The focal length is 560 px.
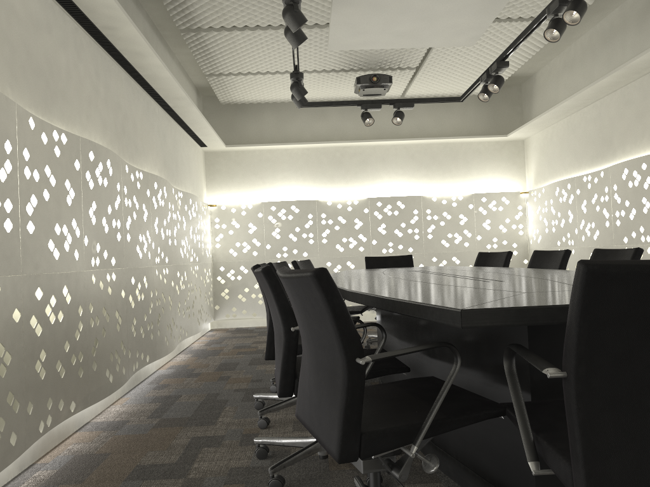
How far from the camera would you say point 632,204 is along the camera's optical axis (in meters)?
4.31

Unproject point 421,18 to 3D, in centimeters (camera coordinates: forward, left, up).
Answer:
(331, -57, 133)

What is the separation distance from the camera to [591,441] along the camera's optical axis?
101 cm

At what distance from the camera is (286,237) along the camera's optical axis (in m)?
6.31

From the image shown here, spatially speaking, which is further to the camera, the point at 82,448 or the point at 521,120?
the point at 521,120

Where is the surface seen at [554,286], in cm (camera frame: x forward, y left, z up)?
(171, -70, -13)

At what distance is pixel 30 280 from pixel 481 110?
555 cm

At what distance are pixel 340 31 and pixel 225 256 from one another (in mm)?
3387

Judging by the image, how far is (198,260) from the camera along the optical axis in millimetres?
5569

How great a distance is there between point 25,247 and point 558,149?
506cm

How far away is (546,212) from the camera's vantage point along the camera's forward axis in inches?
231

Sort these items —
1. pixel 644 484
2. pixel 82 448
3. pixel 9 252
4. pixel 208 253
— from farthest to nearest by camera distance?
1. pixel 208 253
2. pixel 82 448
3. pixel 9 252
4. pixel 644 484

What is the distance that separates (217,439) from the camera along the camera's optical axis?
2452 millimetres

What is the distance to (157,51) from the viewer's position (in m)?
4.50

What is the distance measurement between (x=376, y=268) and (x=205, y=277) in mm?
1945

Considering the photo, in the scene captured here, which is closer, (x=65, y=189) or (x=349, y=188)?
(x=65, y=189)

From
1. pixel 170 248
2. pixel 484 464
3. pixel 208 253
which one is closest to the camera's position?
pixel 484 464

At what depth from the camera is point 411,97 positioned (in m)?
6.52

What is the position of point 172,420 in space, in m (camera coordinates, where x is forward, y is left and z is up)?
(2.78, 0.75, -0.87)

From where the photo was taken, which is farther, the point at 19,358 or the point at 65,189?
the point at 65,189

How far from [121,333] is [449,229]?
412cm

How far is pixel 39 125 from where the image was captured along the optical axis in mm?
2349

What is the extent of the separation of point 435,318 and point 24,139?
1770mm
